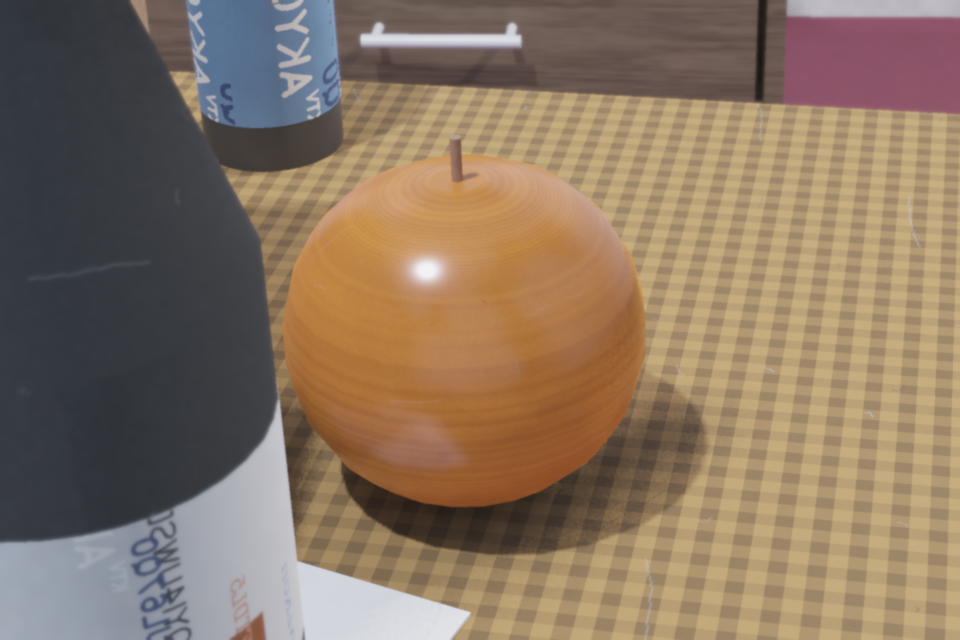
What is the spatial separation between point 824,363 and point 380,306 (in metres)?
0.140

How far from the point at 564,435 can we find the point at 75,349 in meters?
0.192

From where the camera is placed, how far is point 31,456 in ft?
0.799

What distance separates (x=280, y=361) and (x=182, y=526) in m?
0.250

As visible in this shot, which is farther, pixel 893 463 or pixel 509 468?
pixel 893 463

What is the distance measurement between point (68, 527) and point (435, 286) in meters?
0.164

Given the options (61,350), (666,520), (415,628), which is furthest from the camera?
(666,520)

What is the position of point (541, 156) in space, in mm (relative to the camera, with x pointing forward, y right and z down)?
(604, 19, -50)

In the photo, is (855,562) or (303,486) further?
(303,486)

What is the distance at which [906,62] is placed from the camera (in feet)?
8.441

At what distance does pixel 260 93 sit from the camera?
0.589 m

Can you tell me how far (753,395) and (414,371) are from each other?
113mm

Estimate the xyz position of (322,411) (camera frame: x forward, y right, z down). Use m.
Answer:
(0.423, -0.034, 0.020)

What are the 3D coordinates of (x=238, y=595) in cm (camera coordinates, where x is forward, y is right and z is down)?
(27.0, -3.3, 3.8)

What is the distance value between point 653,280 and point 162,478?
0.978 feet

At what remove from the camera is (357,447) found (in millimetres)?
422

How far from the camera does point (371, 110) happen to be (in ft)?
2.095

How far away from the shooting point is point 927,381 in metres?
0.486

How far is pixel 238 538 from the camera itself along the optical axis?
0.267 meters

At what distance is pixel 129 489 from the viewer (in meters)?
0.250

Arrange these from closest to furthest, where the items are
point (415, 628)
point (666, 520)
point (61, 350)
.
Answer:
point (61, 350)
point (415, 628)
point (666, 520)

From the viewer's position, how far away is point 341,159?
0.608m
